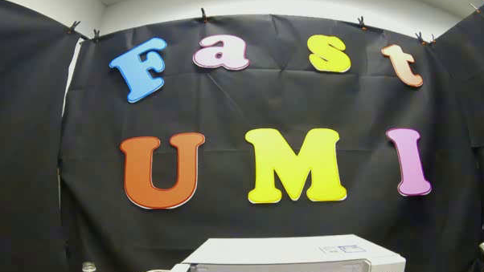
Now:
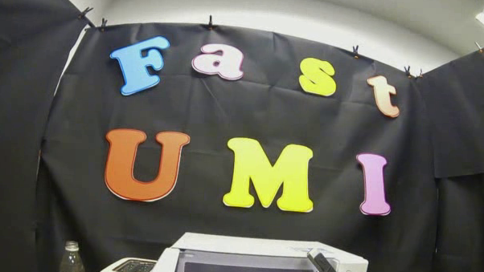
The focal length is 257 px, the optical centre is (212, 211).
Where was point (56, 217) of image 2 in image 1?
[84, 234]
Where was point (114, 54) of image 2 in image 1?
[113, 63]
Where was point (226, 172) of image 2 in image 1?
[248, 167]
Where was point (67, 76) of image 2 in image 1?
[72, 92]
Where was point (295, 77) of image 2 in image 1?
[305, 57]
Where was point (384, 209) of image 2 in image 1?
[424, 187]
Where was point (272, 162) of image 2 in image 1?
[295, 150]
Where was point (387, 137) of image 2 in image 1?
[415, 108]
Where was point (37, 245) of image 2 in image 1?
[69, 264]
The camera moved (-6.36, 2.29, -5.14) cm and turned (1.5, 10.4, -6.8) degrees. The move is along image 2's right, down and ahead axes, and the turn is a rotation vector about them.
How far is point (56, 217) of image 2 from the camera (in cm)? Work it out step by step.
In image 1: (84, 234)
Lens distortion: too large to triangulate
Depth by eye: about 82.4 cm
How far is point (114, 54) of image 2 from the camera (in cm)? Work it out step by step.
In image 1: (113, 63)
Lens distortion: too large to triangulate
Depth by eye: about 86.7 cm
